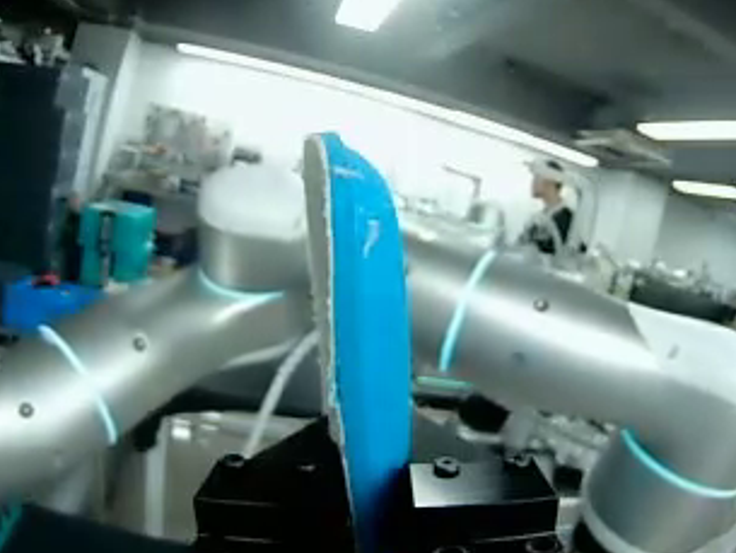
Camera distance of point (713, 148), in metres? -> 4.35
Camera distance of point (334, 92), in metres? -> 4.92
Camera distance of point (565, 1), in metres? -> 2.93
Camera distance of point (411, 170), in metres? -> 5.06
